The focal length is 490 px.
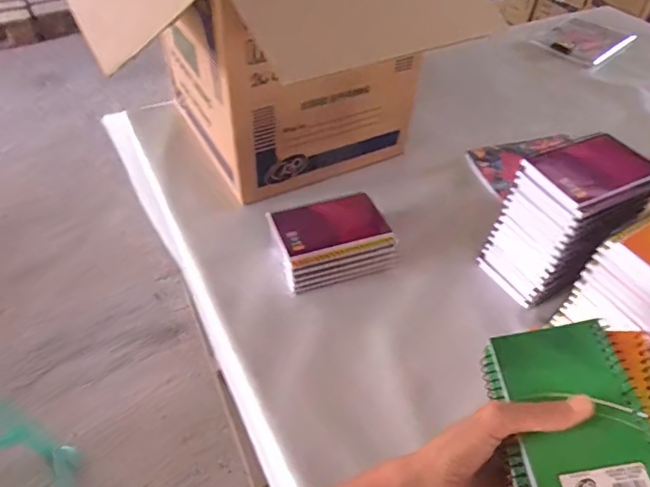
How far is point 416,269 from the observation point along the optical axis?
1.967ft

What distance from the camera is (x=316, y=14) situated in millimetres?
507

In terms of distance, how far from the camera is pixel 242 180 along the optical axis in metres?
0.641

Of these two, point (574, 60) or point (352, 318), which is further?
point (574, 60)

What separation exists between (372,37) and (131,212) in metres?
1.166

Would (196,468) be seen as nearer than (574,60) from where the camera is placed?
No

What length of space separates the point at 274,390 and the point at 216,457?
0.831 metres

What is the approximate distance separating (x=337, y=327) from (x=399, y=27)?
35.4 cm

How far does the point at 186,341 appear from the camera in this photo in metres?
1.366

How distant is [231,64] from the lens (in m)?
0.516

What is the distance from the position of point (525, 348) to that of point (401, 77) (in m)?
0.409

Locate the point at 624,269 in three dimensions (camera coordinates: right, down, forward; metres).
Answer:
(0.275, 0.024, 0.439)

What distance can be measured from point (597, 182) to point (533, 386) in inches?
9.90

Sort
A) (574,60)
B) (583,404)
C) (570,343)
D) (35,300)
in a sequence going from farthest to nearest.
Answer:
(35,300), (574,60), (570,343), (583,404)

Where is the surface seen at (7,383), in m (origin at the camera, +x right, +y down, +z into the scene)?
(-0.830, 0.365, 1.288)

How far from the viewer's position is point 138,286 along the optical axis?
1500 millimetres

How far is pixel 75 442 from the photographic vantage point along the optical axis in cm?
116.2

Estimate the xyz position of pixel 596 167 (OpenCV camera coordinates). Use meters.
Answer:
(0.280, -0.079, 0.496)

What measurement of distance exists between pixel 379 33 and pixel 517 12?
1.866 meters

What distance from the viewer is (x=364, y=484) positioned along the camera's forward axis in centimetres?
32.0

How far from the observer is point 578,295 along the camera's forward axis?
50.3 centimetres

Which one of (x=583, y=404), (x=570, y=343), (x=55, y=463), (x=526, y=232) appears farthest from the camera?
(x=55, y=463)

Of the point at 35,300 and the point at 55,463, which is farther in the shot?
the point at 35,300
